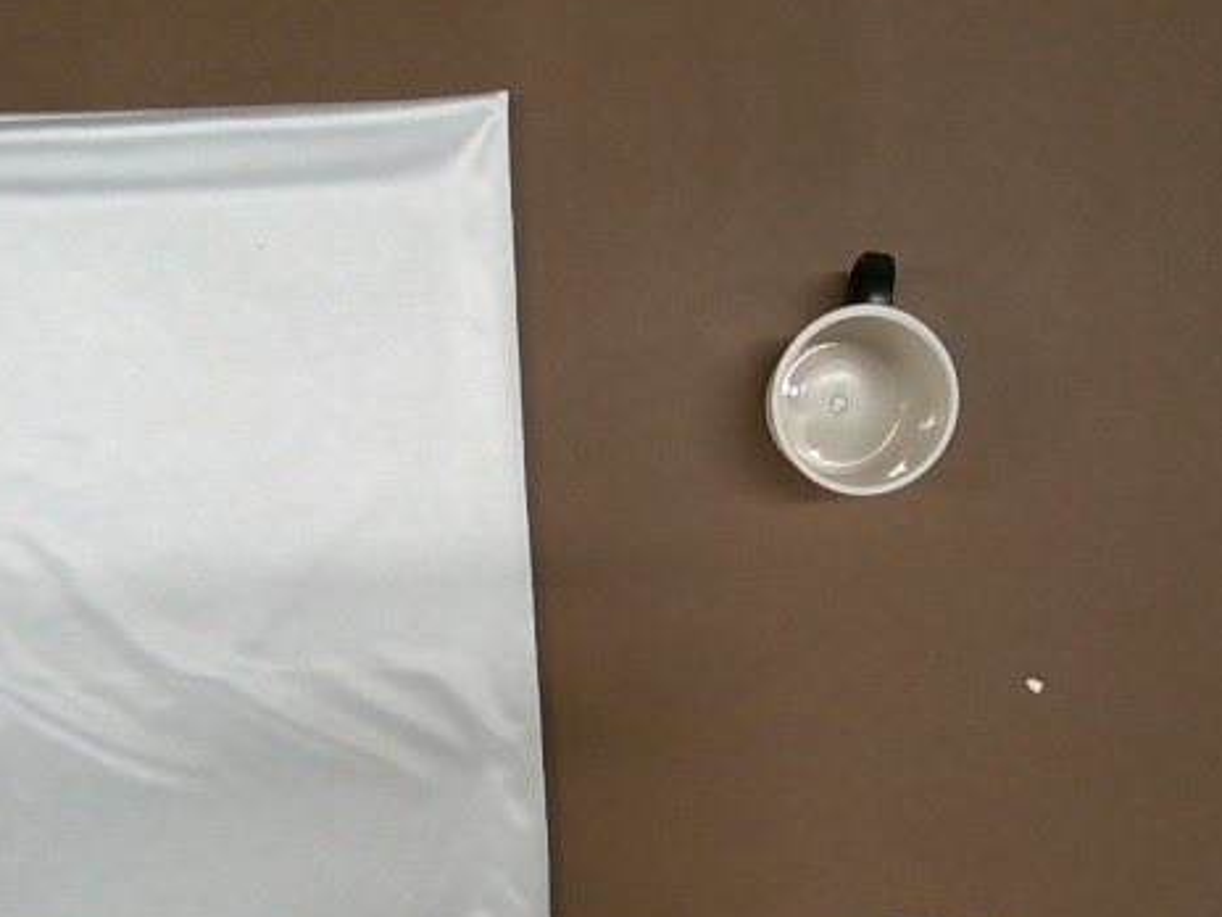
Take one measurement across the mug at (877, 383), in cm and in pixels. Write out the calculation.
Actual size ≈ 10.7 cm
Edges: (806, 477), (923, 324)
Size in the image = √((923 - 806)² + (477 - 324)²) = 193 px
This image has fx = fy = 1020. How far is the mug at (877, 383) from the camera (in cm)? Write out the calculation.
Depth = focal length · actual size / size in the image = 1020 · 10.7 / 193 = 56.5 cm
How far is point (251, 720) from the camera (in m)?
0.621
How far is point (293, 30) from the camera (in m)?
0.573
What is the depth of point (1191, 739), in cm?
61.9
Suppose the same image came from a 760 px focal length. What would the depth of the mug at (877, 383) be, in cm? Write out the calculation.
Depth = focal length · actual size / size in the image = 760 · 10.7 / 193 = 42.1 cm
